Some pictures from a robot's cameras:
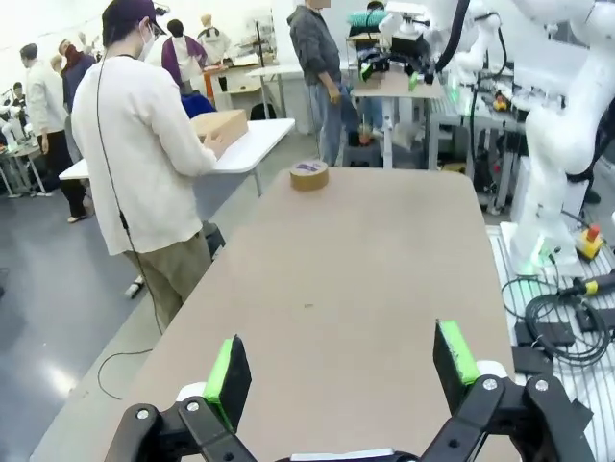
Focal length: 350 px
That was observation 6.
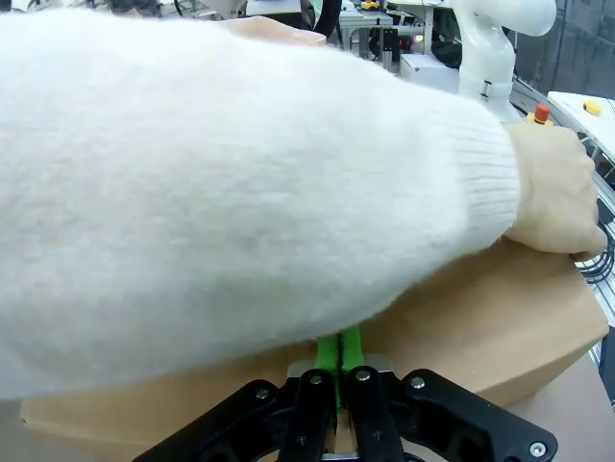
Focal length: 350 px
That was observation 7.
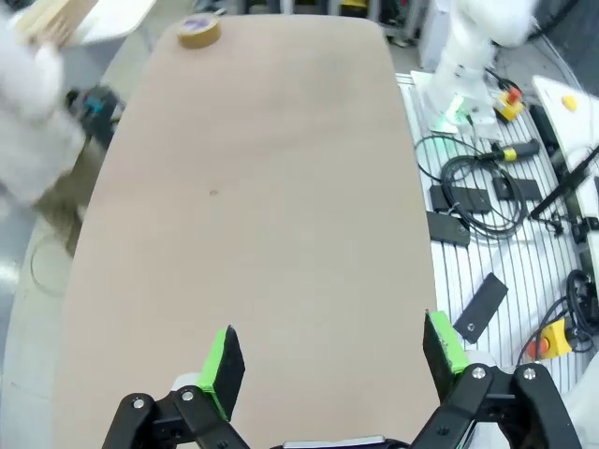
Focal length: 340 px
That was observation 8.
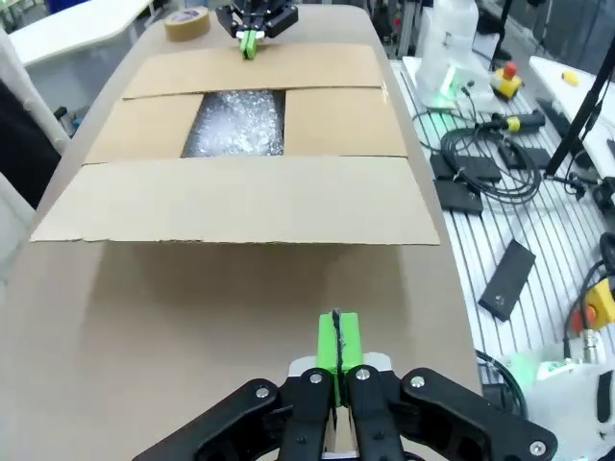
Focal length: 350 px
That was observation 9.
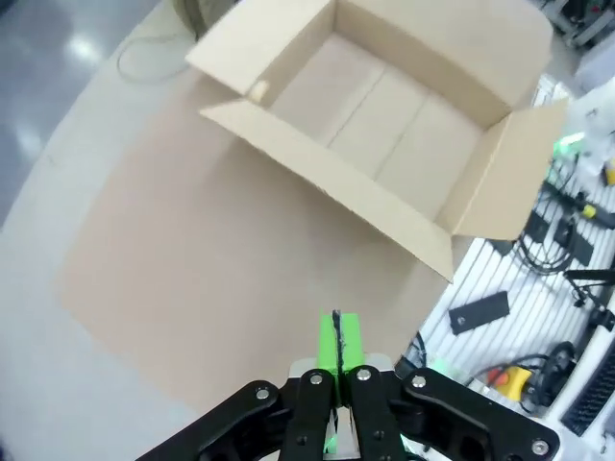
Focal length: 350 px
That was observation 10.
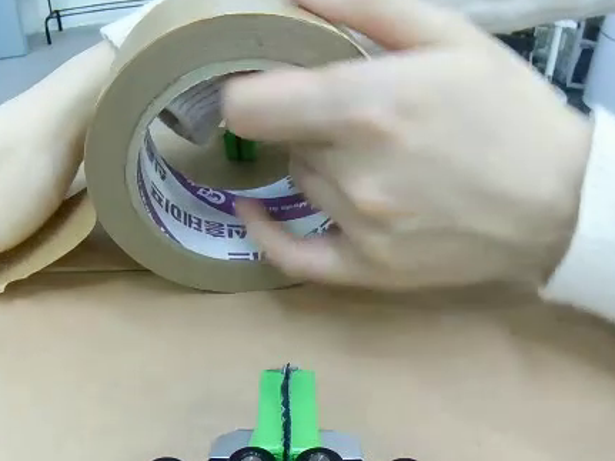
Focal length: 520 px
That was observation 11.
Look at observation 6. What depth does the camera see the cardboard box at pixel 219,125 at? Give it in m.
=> 1.33 meters.
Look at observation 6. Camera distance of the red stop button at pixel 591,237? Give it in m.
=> 0.77 meters.
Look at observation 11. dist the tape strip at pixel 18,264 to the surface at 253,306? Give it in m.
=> 0.10 meters.
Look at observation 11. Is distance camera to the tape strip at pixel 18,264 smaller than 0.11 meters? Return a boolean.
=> False
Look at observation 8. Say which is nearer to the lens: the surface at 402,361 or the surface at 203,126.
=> The surface at 402,361.
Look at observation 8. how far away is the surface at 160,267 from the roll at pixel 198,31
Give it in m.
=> 0.56 meters.
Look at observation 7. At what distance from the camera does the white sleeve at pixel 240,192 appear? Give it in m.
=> 0.07 meters.
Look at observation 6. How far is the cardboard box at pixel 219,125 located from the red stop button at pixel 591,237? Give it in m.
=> 1.38 meters.
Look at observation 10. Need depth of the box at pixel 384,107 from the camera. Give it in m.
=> 0.57 meters.
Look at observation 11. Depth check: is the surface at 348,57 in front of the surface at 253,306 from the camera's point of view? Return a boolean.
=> True
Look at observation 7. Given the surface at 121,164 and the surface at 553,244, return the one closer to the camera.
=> The surface at 121,164.
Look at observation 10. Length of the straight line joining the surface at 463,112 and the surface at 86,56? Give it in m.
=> 1.94 meters.
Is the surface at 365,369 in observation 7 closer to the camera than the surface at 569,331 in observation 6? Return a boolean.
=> True
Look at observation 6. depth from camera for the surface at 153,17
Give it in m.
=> 0.82 meters.
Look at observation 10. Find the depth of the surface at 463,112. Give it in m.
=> 0.58 meters.
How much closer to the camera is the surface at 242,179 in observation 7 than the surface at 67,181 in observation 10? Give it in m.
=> 1.36 meters.
